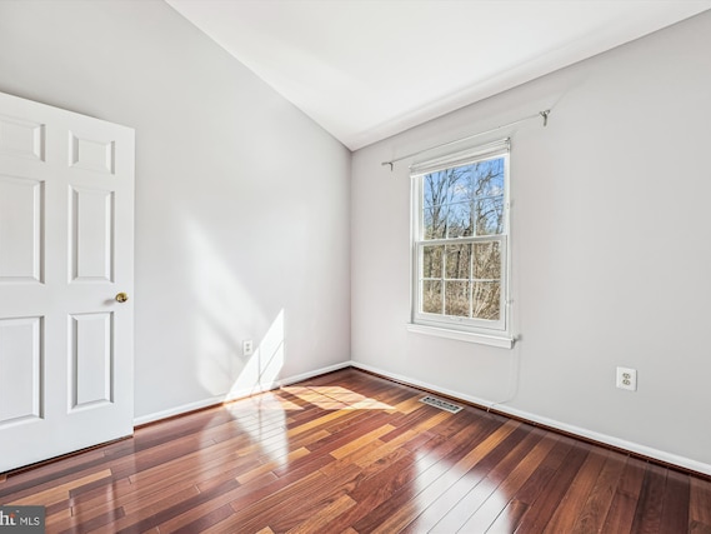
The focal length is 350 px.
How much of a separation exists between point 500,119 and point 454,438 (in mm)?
2260

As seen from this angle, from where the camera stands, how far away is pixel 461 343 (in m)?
2.79

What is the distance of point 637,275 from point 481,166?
4.25 feet

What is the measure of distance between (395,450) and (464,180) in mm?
2087

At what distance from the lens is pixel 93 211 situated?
211 cm

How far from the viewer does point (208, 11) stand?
2.46 meters

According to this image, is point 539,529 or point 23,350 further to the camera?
point 23,350

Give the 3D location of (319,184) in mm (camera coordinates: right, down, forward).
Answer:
(-364, -833, 3481)

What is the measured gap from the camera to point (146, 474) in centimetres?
183

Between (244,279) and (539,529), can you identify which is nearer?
(539,529)

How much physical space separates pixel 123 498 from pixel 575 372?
261cm

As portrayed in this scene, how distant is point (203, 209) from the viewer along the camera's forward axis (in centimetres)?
266

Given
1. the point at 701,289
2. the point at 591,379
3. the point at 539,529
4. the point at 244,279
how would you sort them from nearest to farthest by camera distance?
the point at 539,529, the point at 701,289, the point at 591,379, the point at 244,279

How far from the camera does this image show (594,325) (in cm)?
214

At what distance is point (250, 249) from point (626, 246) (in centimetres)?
266

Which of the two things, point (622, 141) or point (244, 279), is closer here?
point (622, 141)

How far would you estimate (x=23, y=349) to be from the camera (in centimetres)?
189

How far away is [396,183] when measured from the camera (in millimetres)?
3318

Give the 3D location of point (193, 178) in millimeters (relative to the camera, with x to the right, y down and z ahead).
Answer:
(-1220, -668, 2607)

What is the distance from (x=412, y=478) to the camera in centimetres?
179

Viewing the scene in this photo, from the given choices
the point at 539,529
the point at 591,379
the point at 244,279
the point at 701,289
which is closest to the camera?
the point at 539,529

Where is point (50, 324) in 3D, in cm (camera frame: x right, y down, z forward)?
(-171, 32, 196)

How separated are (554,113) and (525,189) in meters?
0.51
